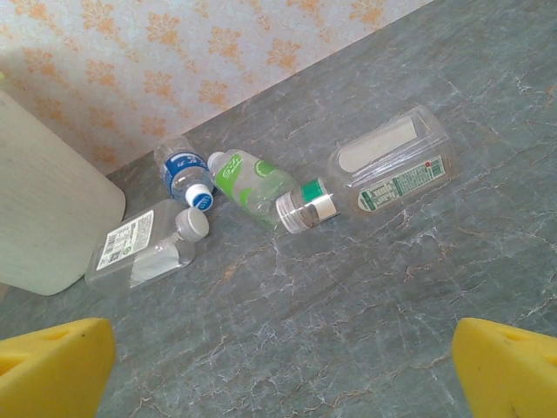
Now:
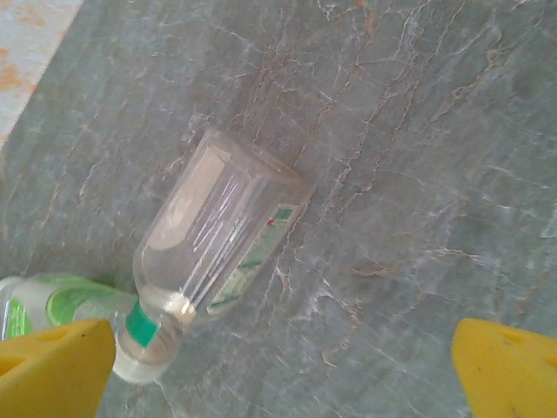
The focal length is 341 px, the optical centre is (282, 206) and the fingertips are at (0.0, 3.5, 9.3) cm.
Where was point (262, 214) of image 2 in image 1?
[427, 156]
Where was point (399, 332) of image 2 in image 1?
[471, 271]
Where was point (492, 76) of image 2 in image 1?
out of view
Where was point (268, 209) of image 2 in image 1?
[432, 155]
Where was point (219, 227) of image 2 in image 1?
[400, 150]
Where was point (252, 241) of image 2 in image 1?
[412, 168]
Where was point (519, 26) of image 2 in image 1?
out of view
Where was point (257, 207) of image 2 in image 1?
[428, 149]
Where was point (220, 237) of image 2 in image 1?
[397, 155]
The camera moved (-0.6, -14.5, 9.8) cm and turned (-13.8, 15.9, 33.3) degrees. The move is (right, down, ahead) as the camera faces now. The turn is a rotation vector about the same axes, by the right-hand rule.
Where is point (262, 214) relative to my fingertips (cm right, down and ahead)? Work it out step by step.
Same point in image 1: (427, 156)
Lens distortion: small
Without the rotation = (427, 156) rotated by (13.8, -15.9, -33.3) degrees = (262, 29)
Disparity in y = 29 - 214 = -185 px
Pixels from centre = 29 - 206 = -177 px
Depth = (focal length · move down - pixels from centre · move ahead) / disparity = (341 · (-14.5) - (-177) · 9.8) / (-185) = (-4944.5 - (-1734.6)) / (-185) = -3209.9 / (-185) = 17.4 cm
Right of the camera = (x - centre x) · depth / focal length = (262 - 282) · 17.4 / 341 = -1.0 cm
Down from the camera = (y - centre y) · depth / focal length = (214 - 206) · 17.4 / 341 = 0.4 cm
From the fingertips = (right, down, depth) - fingertips = (-1.0, 0.4, 17.4) - (0.0, 3.5, 9.3) = (-1.0, -3.1, 8.1) cm
Is that point where the fingertips would close? no
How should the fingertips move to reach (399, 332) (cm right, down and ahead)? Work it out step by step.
Same point in image 1: (471, 271)
Lens distortion: small
Without the rotation = (471, 271) rotated by (13.8, -15.9, -33.3) degrees = (349, 111)
Disparity in y = 111 - 332 = -221 px
Pixels from centre = 111 - 206 = -95 px
Depth = (focal length · move down - pixels from centre · move ahead) / disparity = (341 · (-14.5) - (-95) · 9.8) / (-221) = (-4944.5 - (-931)) / (-221) = -4013.5 / (-221) = 18.2 cm
Right of the camera = (x - centre x) · depth / focal length = (399 - 282) · 18.2 / 341 = 6.2 cm
Down from the camera = (y - centre y) · depth / focal length = (332 - 206) · 18.2 / 341 = 6.7 cm
From the fingertips = (right, down, depth) - fingertips = (6.2, 6.7, 18.2) - (0.0, 3.5, 9.3) = (6.2, 3.2, 8.9) cm
Is that point where the fingertips would close? no
